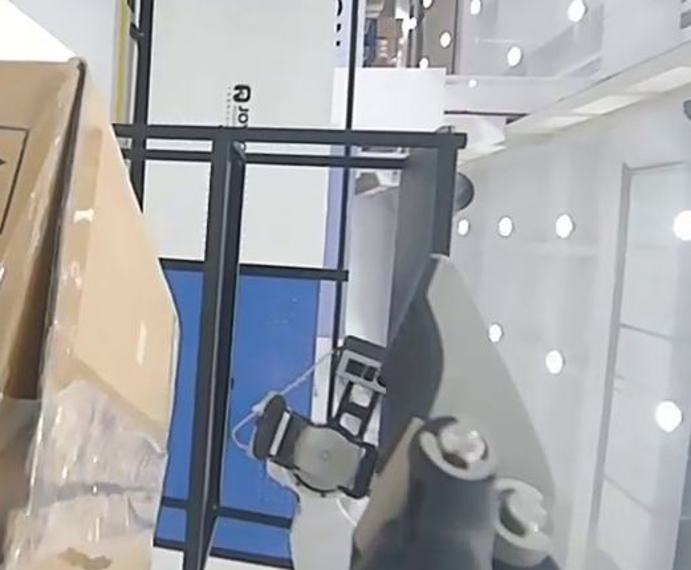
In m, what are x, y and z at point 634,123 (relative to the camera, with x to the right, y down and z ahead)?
(2.012, -1.169, 5.346)

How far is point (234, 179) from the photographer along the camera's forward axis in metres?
1.165

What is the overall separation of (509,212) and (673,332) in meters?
1.692

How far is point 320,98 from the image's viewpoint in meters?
3.030

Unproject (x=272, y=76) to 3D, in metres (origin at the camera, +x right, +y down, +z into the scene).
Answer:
(-0.313, -0.976, 2.995)

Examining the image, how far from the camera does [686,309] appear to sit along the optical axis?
505.8 cm

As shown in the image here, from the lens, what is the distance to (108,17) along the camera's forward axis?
2593 millimetres

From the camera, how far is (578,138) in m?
5.757

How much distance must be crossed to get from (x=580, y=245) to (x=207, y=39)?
375.2 centimetres

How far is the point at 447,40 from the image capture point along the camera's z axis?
19.011ft

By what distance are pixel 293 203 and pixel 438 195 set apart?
210.8 cm

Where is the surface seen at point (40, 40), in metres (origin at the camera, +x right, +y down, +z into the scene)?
(-0.261, -0.220, 0.509)

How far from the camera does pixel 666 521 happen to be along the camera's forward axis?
16.806ft

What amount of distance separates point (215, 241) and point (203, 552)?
559 mm

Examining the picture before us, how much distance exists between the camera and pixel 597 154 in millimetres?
5621

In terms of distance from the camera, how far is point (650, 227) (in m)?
5.292
